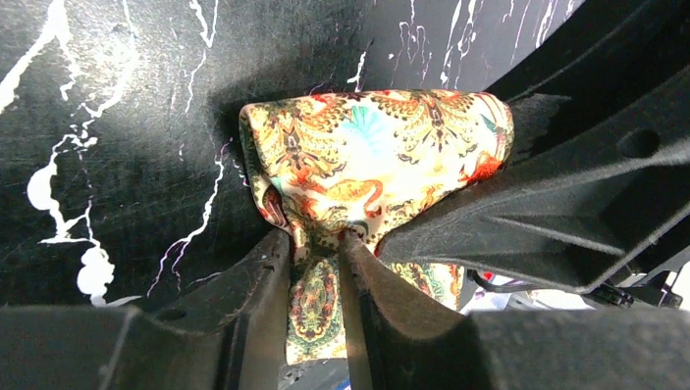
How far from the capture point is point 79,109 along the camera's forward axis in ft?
0.261

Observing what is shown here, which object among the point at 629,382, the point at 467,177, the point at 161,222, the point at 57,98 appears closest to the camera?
the point at 629,382

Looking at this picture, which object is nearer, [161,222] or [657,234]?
[161,222]

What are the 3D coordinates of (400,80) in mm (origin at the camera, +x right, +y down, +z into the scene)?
(22, -46, 172)

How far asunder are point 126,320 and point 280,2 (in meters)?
0.096

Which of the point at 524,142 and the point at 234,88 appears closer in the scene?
the point at 234,88

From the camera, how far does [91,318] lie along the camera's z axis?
3.2cm

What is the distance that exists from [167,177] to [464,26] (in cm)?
15.5

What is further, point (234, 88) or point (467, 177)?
point (467, 177)

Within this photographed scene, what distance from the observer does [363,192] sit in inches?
4.80

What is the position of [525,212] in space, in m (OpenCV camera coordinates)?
(0.058, 0.006, 0.141)

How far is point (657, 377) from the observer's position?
0.105 feet

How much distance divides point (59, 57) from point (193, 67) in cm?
2.9

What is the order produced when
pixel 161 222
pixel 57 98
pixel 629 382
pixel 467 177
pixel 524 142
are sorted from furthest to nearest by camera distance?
1. pixel 524 142
2. pixel 467 177
3. pixel 161 222
4. pixel 57 98
5. pixel 629 382

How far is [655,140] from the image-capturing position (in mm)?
115

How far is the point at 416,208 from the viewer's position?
13.4cm

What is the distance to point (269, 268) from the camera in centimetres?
10.5

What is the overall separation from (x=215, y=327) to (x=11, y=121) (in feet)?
0.173

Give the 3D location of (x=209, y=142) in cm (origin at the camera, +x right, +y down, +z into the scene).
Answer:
(-3.6, -1.4, 10.9)

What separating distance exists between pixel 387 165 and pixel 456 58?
0.367 ft

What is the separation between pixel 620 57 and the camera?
0.455ft

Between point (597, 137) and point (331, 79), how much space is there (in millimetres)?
80

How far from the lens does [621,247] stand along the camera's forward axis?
0.143 m
